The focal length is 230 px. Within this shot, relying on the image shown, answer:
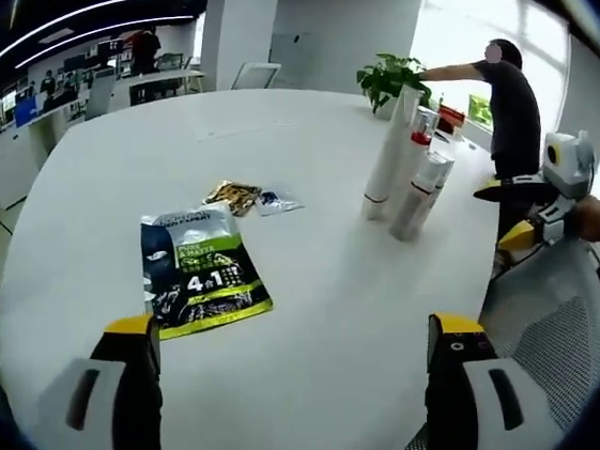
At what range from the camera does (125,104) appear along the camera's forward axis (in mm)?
1390

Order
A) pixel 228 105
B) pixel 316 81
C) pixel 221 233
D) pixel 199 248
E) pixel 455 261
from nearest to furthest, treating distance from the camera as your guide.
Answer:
pixel 199 248 → pixel 221 233 → pixel 455 261 → pixel 228 105 → pixel 316 81

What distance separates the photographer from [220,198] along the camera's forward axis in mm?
297

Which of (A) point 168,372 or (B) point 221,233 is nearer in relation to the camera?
(A) point 168,372

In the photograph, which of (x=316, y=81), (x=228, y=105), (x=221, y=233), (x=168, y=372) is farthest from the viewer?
(x=316, y=81)

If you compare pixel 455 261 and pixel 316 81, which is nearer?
pixel 455 261

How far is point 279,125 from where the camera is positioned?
1.866 ft

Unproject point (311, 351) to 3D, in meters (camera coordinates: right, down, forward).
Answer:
(0.010, 0.107, 0.170)

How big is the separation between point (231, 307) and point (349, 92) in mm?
2961

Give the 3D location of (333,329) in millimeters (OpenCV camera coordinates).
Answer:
(30, 95, 188)

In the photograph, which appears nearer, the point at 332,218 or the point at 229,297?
the point at 229,297

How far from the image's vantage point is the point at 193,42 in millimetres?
3699

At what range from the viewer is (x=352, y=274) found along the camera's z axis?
24.0 centimetres

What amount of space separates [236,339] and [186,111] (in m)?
0.716

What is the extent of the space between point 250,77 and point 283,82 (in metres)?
2.453

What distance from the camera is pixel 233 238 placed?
0.809ft

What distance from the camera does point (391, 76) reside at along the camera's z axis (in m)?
0.769

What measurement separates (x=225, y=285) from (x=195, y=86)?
9.992ft

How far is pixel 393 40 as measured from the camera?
1765 millimetres

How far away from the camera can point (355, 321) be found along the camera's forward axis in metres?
0.197

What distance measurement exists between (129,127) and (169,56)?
3.523 meters

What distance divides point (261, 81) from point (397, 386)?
1531 mm

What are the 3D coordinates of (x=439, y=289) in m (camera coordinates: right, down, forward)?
(0.174, 0.082, 0.236)
